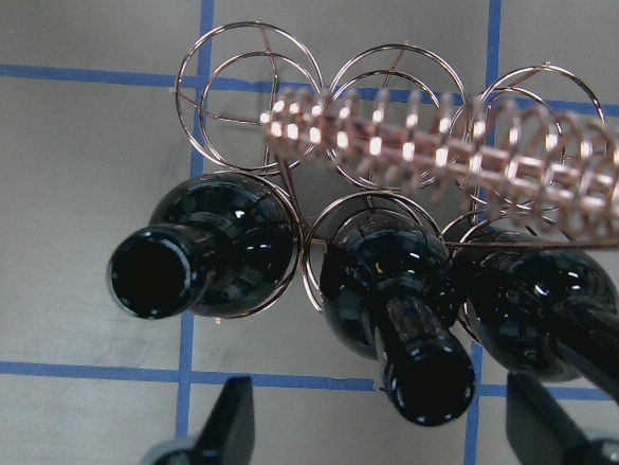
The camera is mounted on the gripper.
(1) Can you confirm the near-black wine bottle at column 213, row 253 lies to the right of the end effector? Return a boolean.
Solution: false
(2) How far in the gripper's pointing direction does the near-black wine bottle at column 213, row 253 lie beyond the fingertips? A rough figure will do. Use a full sentence.
Solution: Ignoring sideways offset, the near-black wine bottle at column 213, row 253 is ahead of the fingertips along the gripper's pointing direction by 0.03 m.
(3) vertical distance from gripper axis to the near-black wine bottle at column 213, row 253 (tool frame)? A rough figure will do. Use a full sentence.
Solution: Measured in the wrist cam image, the near-black wine bottle at column 213, row 253's vertical distance from the end effector's aim line is 0.04 m up.
